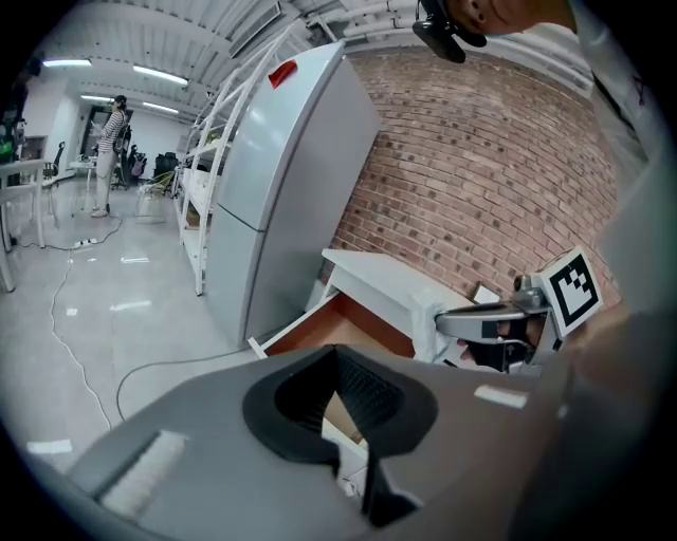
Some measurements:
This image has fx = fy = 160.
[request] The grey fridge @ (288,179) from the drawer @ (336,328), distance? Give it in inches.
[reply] approximately 21.6 inches
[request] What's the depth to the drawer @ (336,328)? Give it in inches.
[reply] approximately 19.7 inches
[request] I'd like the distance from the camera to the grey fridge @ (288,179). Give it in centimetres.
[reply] approximately 51.9 centimetres
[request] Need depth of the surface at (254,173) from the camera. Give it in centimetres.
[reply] approximately 51.1 centimetres
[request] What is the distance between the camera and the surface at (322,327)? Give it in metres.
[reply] approximately 0.494 metres
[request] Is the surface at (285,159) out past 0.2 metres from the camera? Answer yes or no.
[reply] yes
